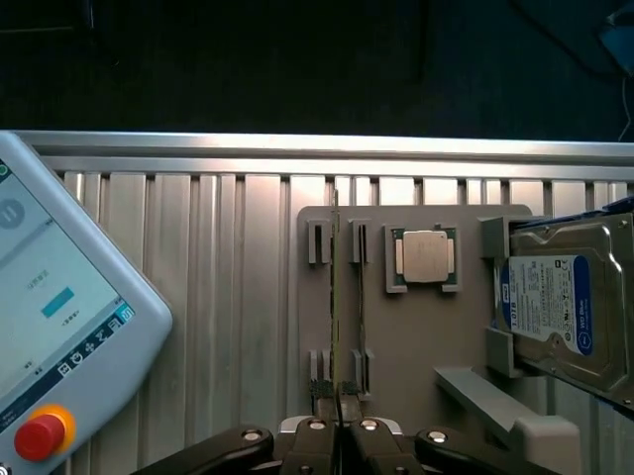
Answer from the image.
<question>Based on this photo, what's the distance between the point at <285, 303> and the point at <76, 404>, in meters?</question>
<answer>About 0.177m apart.</answer>
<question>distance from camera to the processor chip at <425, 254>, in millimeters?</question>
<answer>Its depth is about 324mm.</answer>
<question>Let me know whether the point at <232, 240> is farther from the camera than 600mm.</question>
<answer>No</answer>
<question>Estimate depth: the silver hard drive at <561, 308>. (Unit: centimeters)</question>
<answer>Estimated at 24.6cm.</answer>
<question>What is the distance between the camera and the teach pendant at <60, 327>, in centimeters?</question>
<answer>Looks like 29.9cm.</answer>
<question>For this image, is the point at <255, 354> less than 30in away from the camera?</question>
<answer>Yes</answer>
